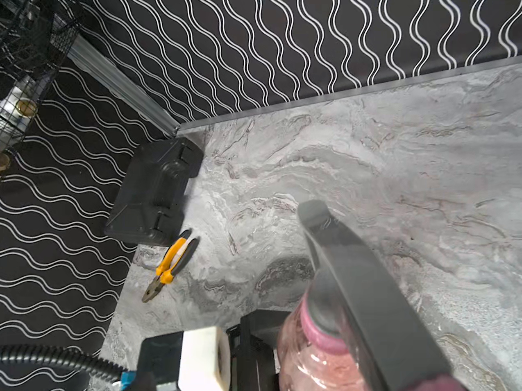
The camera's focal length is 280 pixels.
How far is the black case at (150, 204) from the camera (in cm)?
59.5
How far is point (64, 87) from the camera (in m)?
0.60
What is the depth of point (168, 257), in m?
0.58
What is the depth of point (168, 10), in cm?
50.8
